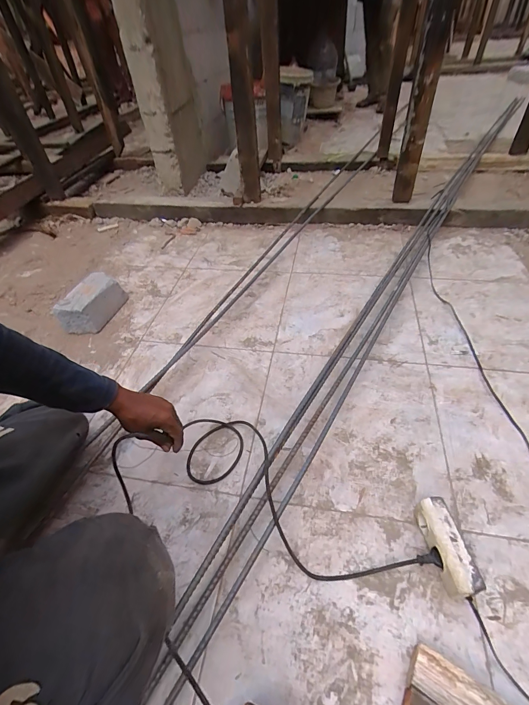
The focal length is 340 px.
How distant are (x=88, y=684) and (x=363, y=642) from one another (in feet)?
1.383

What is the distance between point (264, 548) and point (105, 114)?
2477mm

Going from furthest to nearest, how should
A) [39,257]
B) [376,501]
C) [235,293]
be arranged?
[39,257], [235,293], [376,501]

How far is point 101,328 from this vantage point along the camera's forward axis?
1072 millimetres

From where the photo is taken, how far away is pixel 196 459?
2.386 ft

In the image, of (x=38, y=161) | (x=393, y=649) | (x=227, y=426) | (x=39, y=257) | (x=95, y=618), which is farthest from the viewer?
(x=38, y=161)

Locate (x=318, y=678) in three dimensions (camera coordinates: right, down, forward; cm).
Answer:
(7.6, 46.0, 47.8)

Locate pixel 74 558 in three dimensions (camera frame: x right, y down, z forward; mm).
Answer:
(-145, 158, 260)

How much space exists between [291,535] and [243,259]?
3.301 ft

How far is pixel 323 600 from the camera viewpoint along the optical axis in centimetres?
54.0

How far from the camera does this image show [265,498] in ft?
2.027

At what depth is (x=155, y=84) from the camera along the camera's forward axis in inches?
58.21

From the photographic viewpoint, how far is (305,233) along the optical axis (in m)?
1.471

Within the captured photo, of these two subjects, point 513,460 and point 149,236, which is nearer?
point 513,460

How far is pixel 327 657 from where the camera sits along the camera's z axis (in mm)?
493

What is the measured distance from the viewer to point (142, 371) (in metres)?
0.934

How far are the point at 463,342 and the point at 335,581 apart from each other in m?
0.690

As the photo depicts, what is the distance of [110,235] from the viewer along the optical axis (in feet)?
5.336

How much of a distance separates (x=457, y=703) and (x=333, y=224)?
57.66 inches

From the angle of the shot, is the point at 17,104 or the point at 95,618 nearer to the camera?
the point at 95,618

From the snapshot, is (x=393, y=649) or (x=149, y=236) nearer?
(x=393, y=649)

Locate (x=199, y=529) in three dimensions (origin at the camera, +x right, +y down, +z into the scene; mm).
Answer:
(-119, 326, 626)

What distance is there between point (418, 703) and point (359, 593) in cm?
13.5
